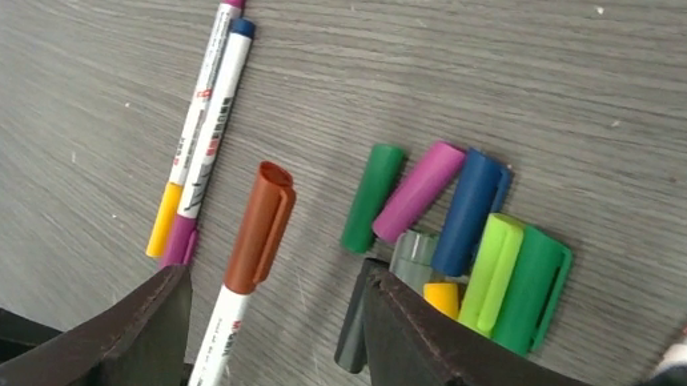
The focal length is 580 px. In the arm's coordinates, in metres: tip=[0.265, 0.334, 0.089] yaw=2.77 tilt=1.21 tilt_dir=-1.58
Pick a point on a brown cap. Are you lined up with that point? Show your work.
Brown cap: pixel (262, 226)
Going straight down, the gripper lands at: (421, 290)
Error right in the image ≈ -0.014 m
Error up in the image ≈ 0.017 m
Image right, in the arm's axes = (cos(yaw), sin(yaw)) = (cos(2.77), sin(2.77)) = (-0.932, 0.363)
Image up, in the arm's axes = (-sin(yaw), cos(yaw)) = (-0.363, -0.932)
Move = error right · image right + error up · image up = -0.014 · (-0.932, 0.363) + 0.017 · (-0.363, -0.932) = (0.007, -0.021) m
Target = tip + move = (0.265, 0.334) + (0.007, -0.021) = (0.272, 0.313) m
Distance to move = √(0.007² + (-0.021)²) = 0.022 m
Lined up (within 0.02 m)? 0.022 ≥ 0.02, so no
